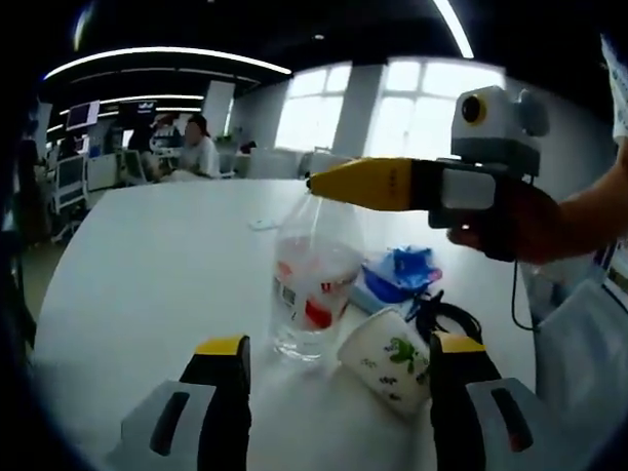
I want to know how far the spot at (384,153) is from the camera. It's about 2.69 metres away.
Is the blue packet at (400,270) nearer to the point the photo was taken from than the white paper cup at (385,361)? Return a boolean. False
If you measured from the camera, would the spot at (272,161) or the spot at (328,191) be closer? That's the spot at (328,191).
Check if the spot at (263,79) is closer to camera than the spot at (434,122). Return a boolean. False
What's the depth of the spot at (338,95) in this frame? Estimated at 3.07 metres.
